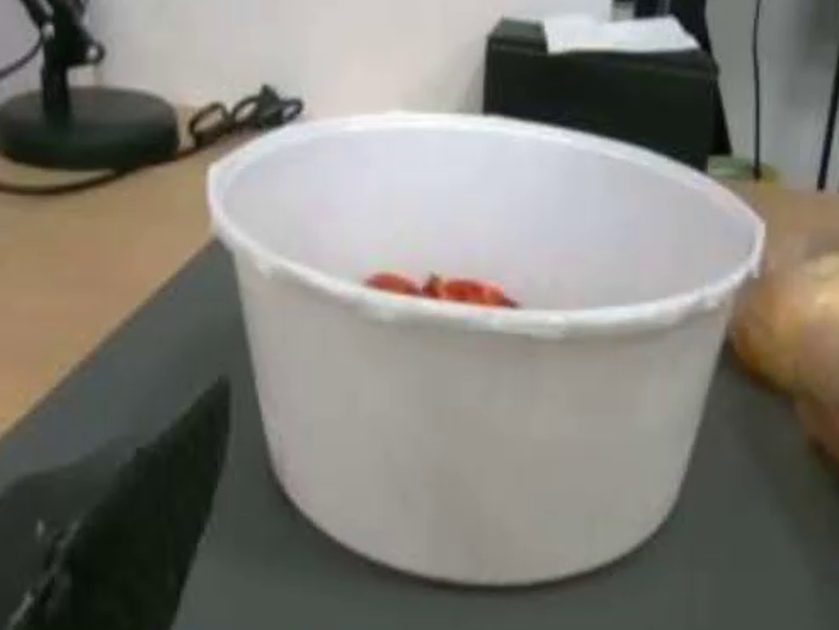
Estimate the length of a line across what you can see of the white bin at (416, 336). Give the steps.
Real size ≈ 16.7 cm
Endpoints: (242, 299), (703, 397)
Size in the image = √((703 - 242)² + (397 - 299)²) = 471 px
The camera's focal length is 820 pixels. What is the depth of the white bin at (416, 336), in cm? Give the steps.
Depth = focal length · real size / size in the image = 820 · 16.7 / 471 = 29.1 cm
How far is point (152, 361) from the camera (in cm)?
40.2
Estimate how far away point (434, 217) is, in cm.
43.7
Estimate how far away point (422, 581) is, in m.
0.300
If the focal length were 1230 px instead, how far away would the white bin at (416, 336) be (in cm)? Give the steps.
Depth = focal length · real size / size in the image = 1230 · 16.7 / 471 = 43.6 cm
